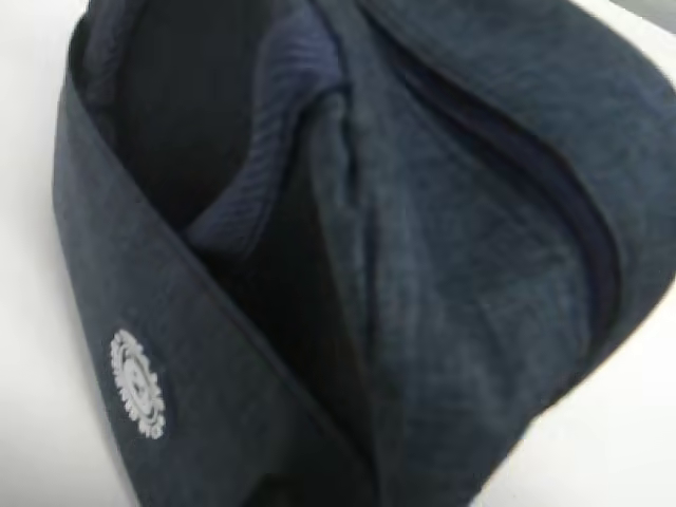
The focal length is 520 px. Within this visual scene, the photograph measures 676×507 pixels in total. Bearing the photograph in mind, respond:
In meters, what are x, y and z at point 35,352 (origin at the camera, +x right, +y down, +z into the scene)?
(-0.132, 0.051, 0.230)

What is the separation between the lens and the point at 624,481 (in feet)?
0.844

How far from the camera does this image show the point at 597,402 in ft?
0.918

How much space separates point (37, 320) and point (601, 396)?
0.286 metres

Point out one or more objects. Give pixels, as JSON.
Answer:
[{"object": "white logo", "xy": [137, 382]}]

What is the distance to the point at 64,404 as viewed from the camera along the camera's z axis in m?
0.219

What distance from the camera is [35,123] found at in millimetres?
308

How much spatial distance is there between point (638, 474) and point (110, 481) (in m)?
0.246

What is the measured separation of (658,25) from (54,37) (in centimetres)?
57.8

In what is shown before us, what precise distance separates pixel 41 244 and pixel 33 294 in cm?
2.8

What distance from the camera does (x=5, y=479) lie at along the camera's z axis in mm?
199

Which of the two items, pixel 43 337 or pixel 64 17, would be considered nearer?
pixel 43 337

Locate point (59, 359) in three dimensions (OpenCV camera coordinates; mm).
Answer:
(-122, 54, 229)

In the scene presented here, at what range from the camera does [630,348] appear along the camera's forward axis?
0.307m

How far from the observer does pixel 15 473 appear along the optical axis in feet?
0.659

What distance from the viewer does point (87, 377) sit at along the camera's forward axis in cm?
22.7

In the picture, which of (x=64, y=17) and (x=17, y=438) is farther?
(x=64, y=17)
